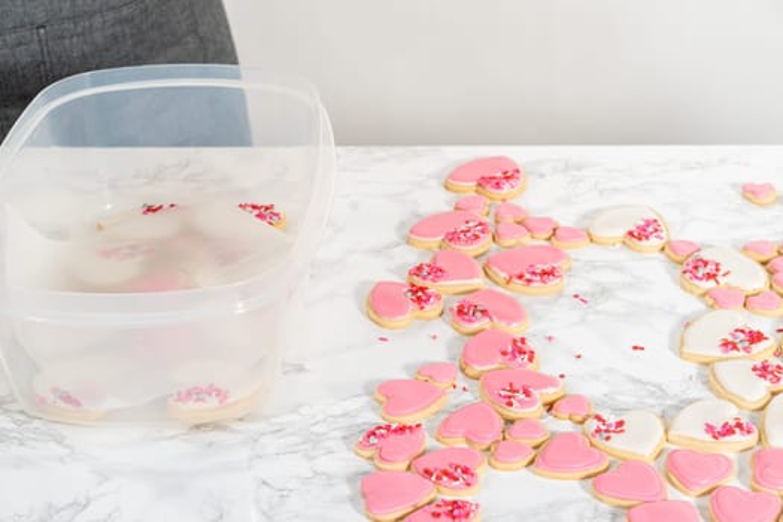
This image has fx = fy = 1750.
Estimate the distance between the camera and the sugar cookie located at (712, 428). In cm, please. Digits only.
133
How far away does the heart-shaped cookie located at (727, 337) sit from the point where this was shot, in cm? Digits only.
143
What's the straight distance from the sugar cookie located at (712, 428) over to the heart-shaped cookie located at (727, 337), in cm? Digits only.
12
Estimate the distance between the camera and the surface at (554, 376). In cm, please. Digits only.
140
